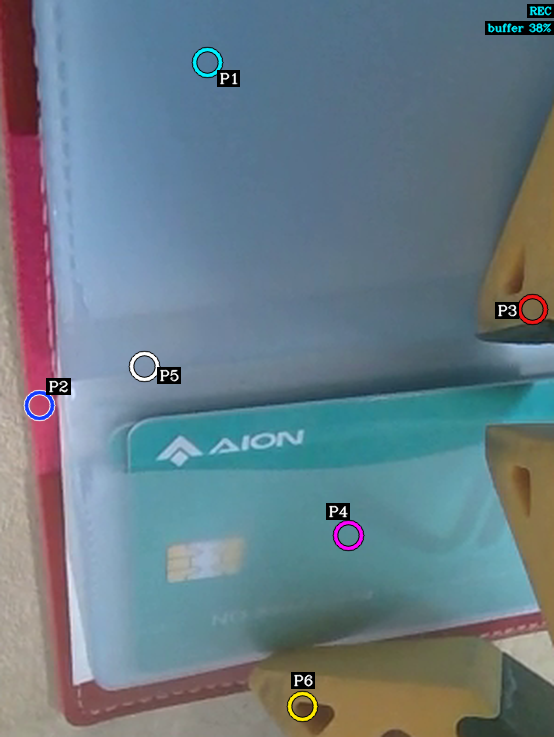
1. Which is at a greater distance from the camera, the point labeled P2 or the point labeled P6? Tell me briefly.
The point labeled P6 is more distant.
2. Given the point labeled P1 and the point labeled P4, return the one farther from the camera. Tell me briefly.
That's the point labeled P4.
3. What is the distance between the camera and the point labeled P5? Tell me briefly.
It's 8.2 centimeters away.
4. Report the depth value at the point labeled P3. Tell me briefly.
Somewhere near 7.7 centimeters.
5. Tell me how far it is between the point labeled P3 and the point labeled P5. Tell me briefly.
Roughly 4.2 centimeters.
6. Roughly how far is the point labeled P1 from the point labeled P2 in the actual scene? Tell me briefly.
I get 4.4 centimeters.
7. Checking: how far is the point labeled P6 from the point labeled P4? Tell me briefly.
I'd say 2.7 centimeters.
